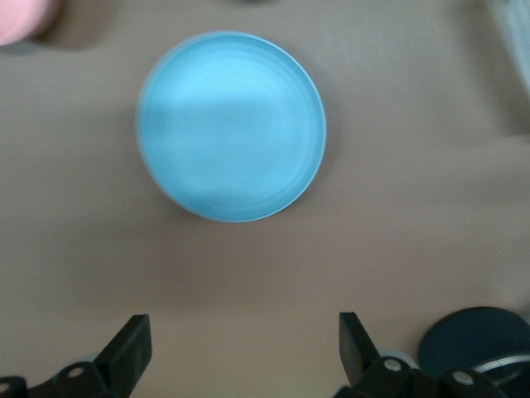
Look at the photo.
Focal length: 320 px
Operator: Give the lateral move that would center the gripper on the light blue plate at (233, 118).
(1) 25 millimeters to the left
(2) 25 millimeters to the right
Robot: (1)
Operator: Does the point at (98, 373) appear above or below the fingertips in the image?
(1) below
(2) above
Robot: (1)
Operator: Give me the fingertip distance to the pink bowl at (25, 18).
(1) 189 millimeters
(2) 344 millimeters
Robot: (2)
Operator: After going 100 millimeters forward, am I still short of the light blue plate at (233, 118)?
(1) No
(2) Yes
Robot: (2)
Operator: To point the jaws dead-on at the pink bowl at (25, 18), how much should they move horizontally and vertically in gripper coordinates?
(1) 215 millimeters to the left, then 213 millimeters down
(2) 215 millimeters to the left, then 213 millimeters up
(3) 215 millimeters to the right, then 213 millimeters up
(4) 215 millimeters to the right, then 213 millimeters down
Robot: (2)
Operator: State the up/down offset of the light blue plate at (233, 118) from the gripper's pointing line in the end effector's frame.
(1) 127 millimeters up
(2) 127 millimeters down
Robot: (1)
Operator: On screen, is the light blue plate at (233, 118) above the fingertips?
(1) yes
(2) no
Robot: (1)
